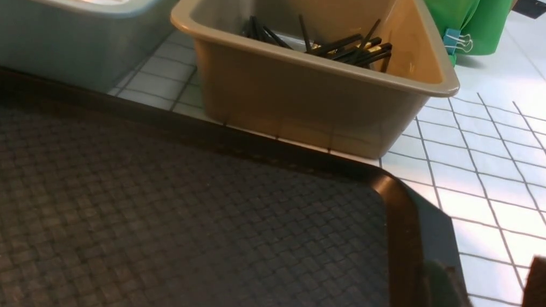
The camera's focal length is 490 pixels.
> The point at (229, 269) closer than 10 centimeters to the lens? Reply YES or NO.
NO
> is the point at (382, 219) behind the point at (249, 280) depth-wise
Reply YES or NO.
YES
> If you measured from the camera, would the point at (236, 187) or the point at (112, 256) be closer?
The nearer one is the point at (112, 256).
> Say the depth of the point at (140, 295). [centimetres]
Somewhere near 26.4 centimeters.
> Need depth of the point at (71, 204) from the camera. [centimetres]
Roughly 31.1 centimeters from the viewpoint.
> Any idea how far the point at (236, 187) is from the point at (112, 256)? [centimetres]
Just about 10.3 centimeters.
